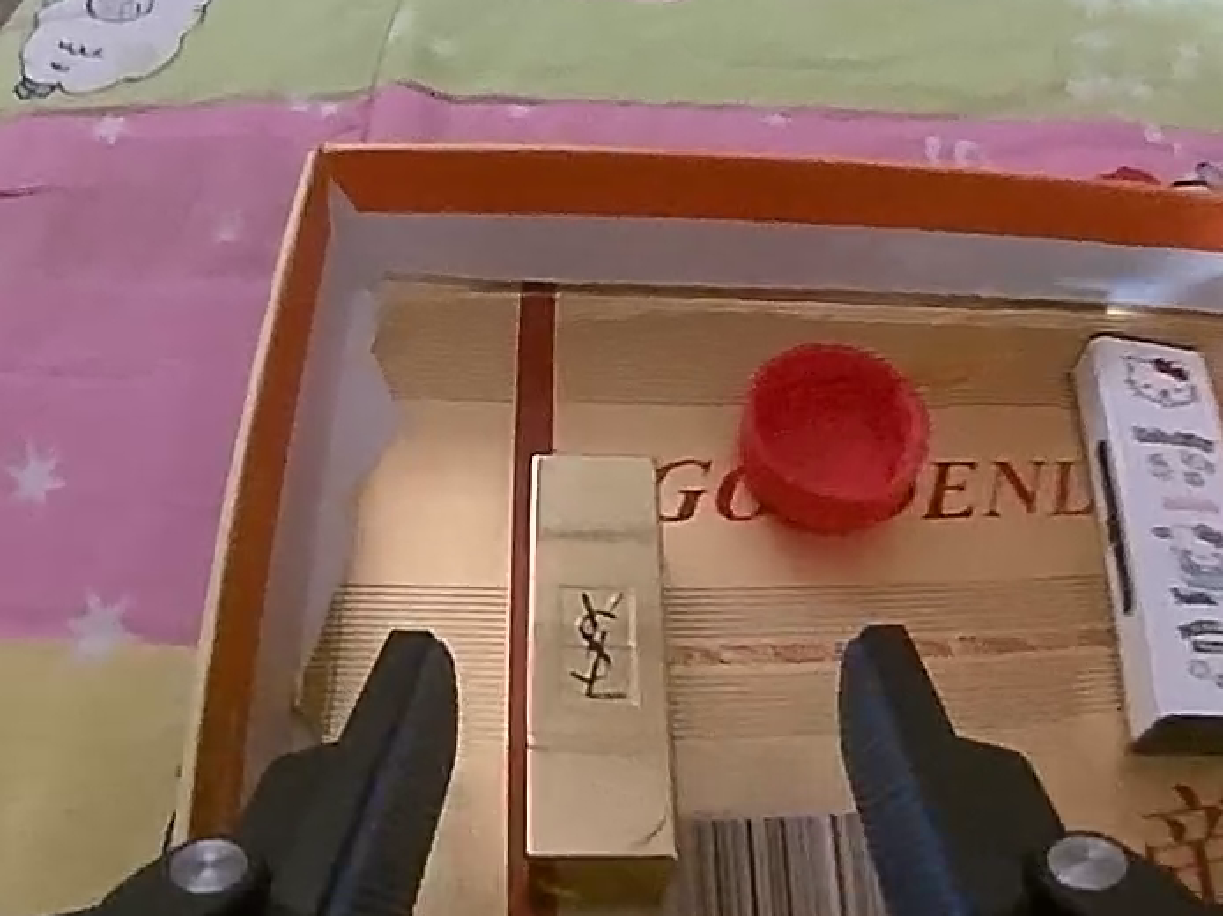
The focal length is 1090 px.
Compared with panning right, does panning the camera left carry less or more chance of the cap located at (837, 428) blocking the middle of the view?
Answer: Less.
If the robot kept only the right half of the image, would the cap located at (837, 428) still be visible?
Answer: Yes.
